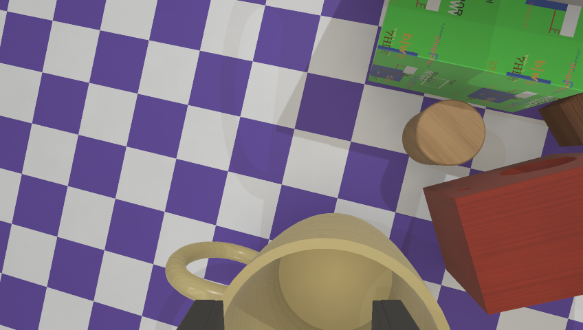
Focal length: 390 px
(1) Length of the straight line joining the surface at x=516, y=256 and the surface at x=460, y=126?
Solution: 69 mm
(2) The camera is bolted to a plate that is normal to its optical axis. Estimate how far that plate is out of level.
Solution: 8 deg
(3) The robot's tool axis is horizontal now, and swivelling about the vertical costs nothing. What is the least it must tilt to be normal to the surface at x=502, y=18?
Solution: 90 deg
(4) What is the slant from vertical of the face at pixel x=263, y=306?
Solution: 4 deg
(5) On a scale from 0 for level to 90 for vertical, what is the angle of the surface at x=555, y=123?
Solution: 90 deg
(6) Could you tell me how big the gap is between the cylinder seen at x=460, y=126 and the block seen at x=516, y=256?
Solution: 13 mm
